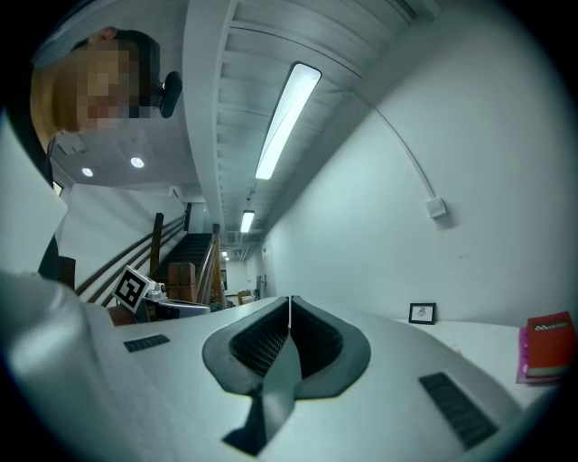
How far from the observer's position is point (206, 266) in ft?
5.429

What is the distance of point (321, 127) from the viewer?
129.6 cm

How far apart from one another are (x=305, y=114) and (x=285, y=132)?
0.461m

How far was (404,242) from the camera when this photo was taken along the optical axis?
25.87 inches

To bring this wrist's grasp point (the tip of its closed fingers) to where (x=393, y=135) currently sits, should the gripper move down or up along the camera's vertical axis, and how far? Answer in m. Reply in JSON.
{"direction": "up", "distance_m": 0.672}

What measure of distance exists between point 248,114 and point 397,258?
67.59 inches

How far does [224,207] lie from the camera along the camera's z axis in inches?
106.91

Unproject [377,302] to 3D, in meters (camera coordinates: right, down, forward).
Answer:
(0.627, 0.507, 0.793)

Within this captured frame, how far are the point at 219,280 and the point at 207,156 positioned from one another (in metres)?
2.259

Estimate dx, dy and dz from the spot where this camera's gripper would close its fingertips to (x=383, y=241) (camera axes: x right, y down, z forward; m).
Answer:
(0.635, 0.017, 0.682)

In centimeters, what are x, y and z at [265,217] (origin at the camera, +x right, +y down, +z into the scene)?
(-56.8, -33.5, 350.8)

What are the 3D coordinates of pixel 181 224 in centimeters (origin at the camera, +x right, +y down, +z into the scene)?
(-350.7, -21.6, 381.7)

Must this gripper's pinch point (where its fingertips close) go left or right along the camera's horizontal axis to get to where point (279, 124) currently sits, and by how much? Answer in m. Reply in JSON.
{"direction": "left", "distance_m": 0.057}

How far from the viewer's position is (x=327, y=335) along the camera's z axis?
2.62 inches

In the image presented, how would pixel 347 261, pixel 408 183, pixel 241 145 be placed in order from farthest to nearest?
1. pixel 241 145
2. pixel 347 261
3. pixel 408 183

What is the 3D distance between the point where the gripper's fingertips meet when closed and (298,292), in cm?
199.4

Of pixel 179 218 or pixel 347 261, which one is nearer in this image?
pixel 347 261

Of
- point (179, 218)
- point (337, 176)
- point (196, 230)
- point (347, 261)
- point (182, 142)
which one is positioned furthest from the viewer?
point (196, 230)

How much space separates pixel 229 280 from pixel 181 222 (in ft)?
9.010

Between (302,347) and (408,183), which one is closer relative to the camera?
(302,347)

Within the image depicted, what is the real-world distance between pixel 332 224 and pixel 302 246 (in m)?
0.672

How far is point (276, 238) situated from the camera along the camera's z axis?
282.3 cm

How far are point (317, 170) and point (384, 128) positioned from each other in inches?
33.27

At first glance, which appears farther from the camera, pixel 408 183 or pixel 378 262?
pixel 378 262

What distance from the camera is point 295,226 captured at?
2008mm

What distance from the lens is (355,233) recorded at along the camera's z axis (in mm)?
1011

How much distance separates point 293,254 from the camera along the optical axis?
205.8cm
